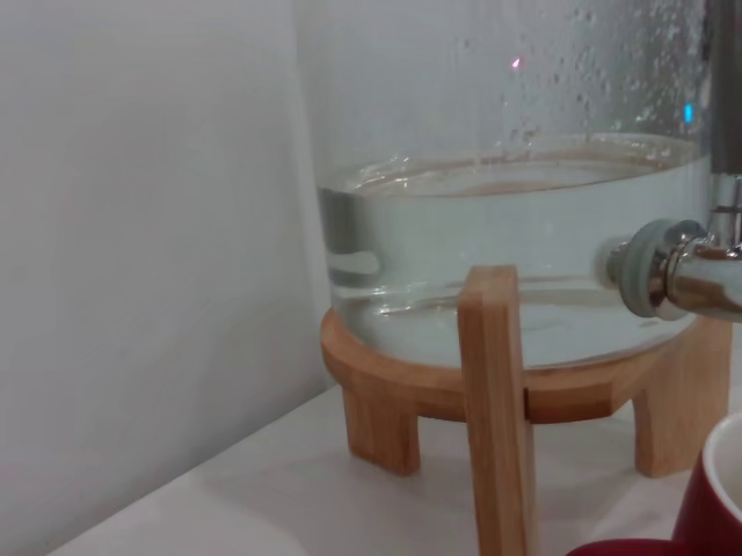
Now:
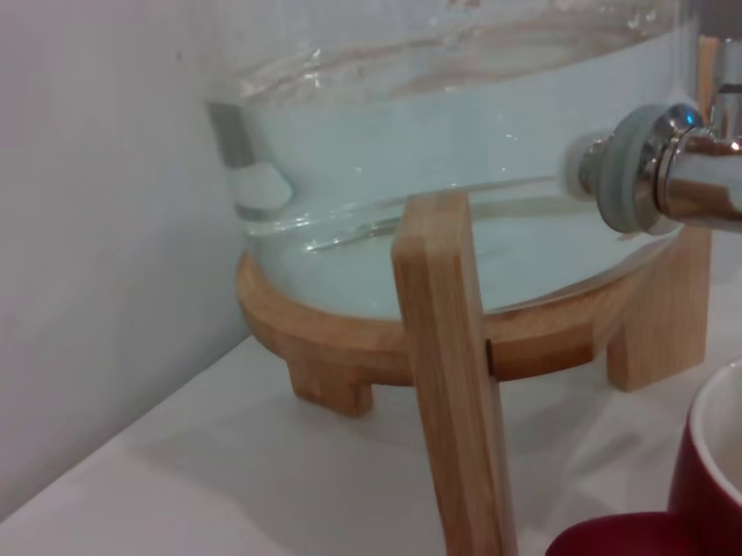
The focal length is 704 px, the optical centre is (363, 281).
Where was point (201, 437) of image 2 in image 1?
[264, 479]
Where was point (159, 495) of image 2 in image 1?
[226, 522]
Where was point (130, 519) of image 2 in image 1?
[200, 539]
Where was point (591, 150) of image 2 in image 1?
[617, 249]
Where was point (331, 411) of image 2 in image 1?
[381, 469]
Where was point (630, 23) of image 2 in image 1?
[648, 156]
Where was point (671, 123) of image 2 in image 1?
[682, 235]
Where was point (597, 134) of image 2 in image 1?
[622, 238]
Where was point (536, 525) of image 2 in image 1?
out of view
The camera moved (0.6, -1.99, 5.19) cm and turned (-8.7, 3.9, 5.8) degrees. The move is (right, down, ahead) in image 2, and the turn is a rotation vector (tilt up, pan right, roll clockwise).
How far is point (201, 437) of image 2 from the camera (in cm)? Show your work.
Same point in image 1: (264, 479)
Lens distortion: small
With the camera's turn undone = (264, 479) rotated by (8.7, -3.9, -5.8) degrees = (233, 380)
Shift in y = 380 - 437 = -57 px
Pixels from centre = 380 - 281 = 99 px
Depth = (focal length · move down - pixels from centre · move ahead) / shift = (704 · (-1.99) - 99 · 5.19) / (-57) = (-1400.96 - 513.81) / (-57) = -1914.77 / (-57) = 33.6 cm
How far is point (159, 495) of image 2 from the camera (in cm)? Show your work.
Same point in image 1: (226, 522)
Lens distortion: small
With the camera's turn undone = (226, 522) rotated by (8.7, -3.9, -5.8) degrees = (201, 425)
Shift in y = 425 - 495 = -70 px
Pixels from centre = 425 - 281 = 144 px
Depth = (focal length · move down - pixels from centre · move ahead) / shift = (704 · (-1.99) - 144 · 5.19) / (-70) = (-1400.96 - 747.36) / (-70) = -2148.32 / (-70) = 30.7 cm
